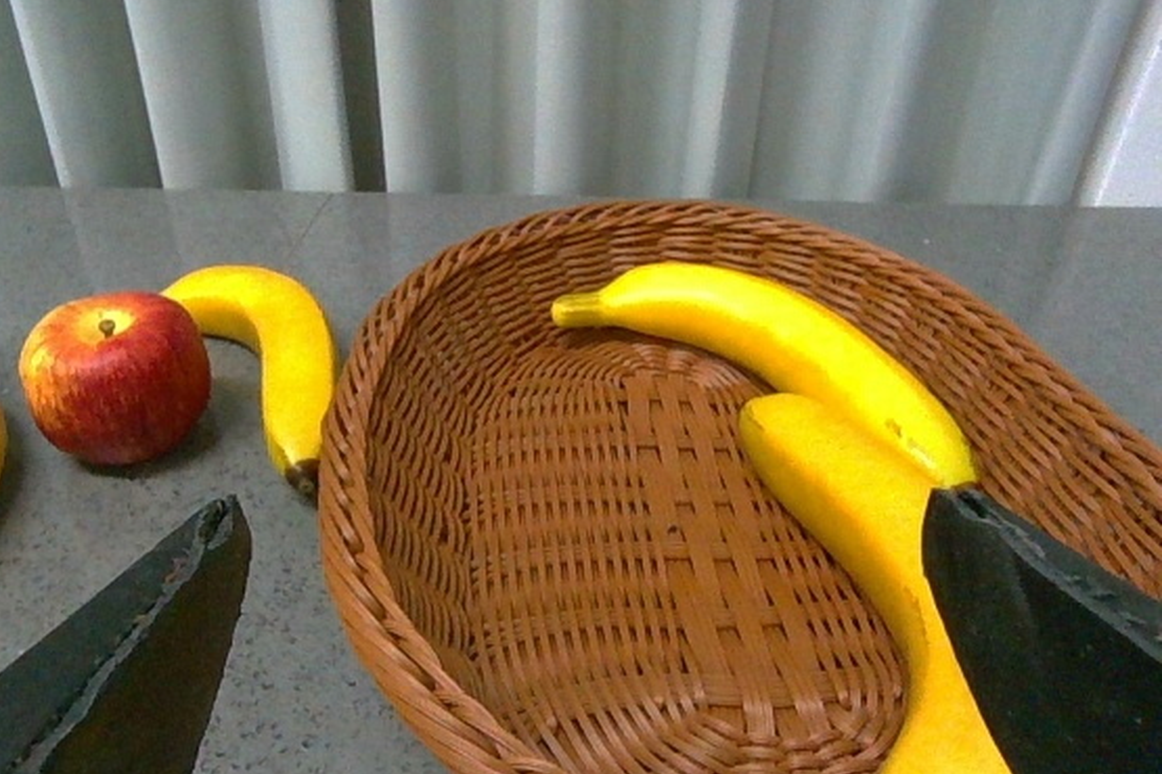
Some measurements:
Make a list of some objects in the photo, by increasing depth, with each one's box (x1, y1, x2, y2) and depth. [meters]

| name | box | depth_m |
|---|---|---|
| red apple | [19, 291, 211, 466] | 0.330 |
| yellow banana | [553, 261, 976, 485] | 0.353 |
| yellow banana | [163, 266, 335, 498] | 0.405 |

